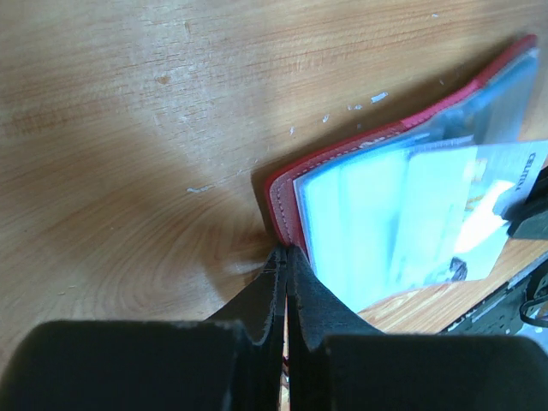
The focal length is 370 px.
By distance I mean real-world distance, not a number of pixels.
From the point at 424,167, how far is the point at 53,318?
14.0 cm

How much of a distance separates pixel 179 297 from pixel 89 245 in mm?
39

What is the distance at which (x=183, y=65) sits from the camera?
10.0cm

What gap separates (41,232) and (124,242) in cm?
2.2

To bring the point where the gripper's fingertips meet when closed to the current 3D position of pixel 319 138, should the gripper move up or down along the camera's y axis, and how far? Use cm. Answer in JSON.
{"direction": "up", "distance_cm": 4.4}

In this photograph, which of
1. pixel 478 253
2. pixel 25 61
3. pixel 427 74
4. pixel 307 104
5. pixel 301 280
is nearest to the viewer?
pixel 25 61

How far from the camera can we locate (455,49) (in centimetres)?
15.5

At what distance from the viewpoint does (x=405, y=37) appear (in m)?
0.137

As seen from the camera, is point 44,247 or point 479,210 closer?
point 44,247

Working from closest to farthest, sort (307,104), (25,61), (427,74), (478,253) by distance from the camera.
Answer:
(25,61), (307,104), (427,74), (478,253)

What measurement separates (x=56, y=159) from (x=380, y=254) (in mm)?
130

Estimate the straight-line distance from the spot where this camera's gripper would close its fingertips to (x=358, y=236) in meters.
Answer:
0.032

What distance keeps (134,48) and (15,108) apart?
0.030 m

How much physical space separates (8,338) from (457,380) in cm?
12.2

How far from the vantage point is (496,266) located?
29.9cm

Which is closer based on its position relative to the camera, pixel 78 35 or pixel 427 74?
pixel 78 35

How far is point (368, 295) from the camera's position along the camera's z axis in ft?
0.589

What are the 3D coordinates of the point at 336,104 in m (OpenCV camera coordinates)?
(0.023, -0.036, 0.134)

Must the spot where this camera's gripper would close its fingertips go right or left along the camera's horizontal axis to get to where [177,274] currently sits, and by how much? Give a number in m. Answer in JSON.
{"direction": "left", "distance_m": 0.038}

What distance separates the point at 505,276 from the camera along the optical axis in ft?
1.061

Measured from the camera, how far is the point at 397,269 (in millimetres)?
175

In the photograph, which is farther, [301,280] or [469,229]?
[469,229]

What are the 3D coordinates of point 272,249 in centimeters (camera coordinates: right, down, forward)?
(0.0, 1.6, 13.5)

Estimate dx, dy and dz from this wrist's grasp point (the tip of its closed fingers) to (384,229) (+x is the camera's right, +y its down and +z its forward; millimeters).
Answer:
(44, -8, 10)

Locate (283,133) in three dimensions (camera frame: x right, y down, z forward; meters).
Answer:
(0.003, -0.025, 0.127)

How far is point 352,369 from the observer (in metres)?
0.030

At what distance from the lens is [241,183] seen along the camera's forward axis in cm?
12.7
